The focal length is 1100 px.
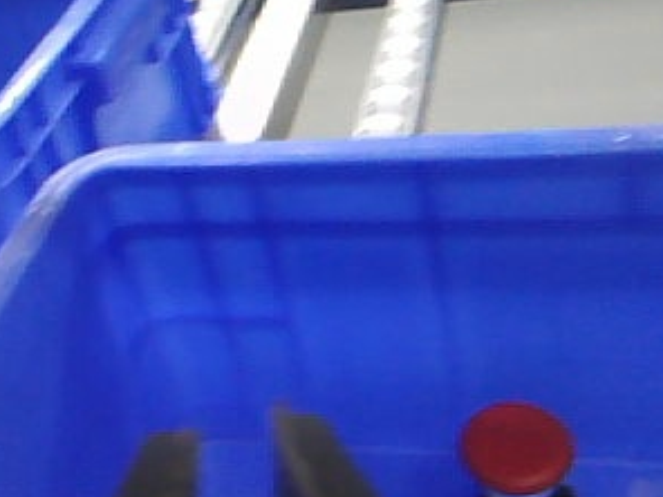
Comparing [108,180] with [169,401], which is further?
[169,401]

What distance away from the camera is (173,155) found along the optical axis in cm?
42.8

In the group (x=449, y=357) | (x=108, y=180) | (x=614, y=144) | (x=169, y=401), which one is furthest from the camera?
(x=169, y=401)

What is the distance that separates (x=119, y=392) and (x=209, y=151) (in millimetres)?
111

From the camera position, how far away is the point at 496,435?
0.41m

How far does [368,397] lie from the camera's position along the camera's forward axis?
19.07 inches

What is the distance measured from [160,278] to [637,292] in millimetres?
187

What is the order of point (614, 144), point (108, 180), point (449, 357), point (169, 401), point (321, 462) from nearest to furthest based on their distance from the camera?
point (321, 462) → point (614, 144) → point (108, 180) → point (449, 357) → point (169, 401)

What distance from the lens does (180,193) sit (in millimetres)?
430

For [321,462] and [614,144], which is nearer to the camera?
[321,462]

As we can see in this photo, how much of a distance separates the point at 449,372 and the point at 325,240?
0.266 ft

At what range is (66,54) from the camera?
53.7 cm

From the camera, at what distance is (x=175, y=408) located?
1.642ft

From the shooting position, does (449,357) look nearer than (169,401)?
Yes

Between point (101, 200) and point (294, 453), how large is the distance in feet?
1.12

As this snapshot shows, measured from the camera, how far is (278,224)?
431 mm

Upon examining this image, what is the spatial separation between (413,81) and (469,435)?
1.404 ft

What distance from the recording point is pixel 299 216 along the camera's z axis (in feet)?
1.40

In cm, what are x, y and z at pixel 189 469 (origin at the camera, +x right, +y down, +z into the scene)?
(-1.4, 2.1, 10.5)

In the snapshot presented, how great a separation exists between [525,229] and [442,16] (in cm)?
54.9

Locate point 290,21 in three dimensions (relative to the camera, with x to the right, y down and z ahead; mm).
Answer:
(-33, -180, 866)

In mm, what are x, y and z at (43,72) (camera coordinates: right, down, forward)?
(-137, -84, 512)

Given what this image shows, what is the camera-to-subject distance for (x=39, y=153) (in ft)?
1.70
